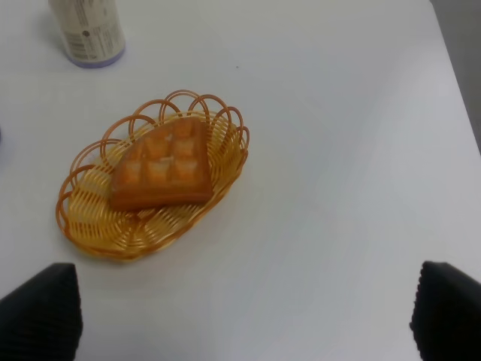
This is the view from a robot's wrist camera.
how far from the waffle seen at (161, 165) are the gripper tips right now 265 millimetres.
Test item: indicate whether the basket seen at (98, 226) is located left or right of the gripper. Left, judging by the image.
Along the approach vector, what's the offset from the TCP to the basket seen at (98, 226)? 239 millimetres more.
